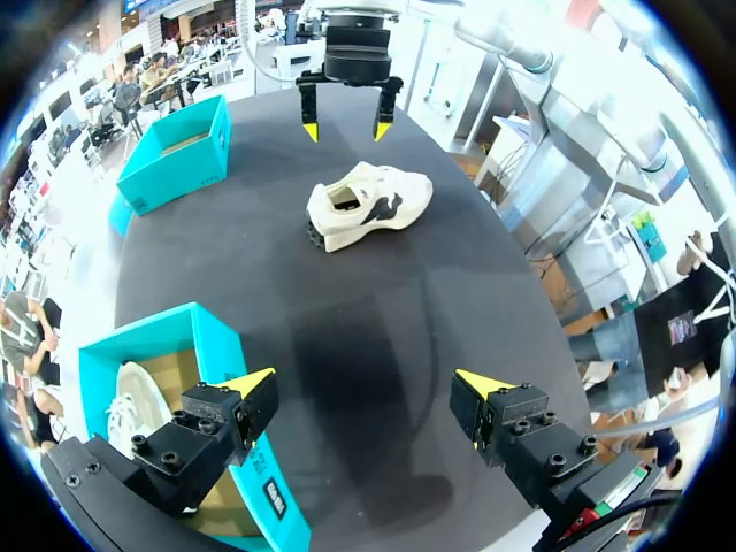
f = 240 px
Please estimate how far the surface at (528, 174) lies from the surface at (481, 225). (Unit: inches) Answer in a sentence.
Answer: The 3D distance between the surface at (528, 174) and the surface at (481, 225) comes to 17.1 inches.
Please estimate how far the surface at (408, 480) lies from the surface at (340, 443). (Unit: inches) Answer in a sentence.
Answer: The 3D distance between the surface at (408, 480) and the surface at (340, 443) comes to 5.0 inches.
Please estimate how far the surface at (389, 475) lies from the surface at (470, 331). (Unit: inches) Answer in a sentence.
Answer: The 3D distance between the surface at (389, 475) and the surface at (470, 331) comes to 11.3 inches.
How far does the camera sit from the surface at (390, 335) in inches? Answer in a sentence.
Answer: The camera sees the surface at (390, 335) at a depth of 15.4 inches.
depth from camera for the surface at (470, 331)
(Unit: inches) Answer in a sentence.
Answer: In camera coordinates, the surface at (470, 331) has a depth of 16.1 inches.
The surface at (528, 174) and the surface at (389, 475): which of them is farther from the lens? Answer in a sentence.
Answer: Of the pair the surface at (528, 174) and the surface at (389, 475), the one farther out is the surface at (528, 174).
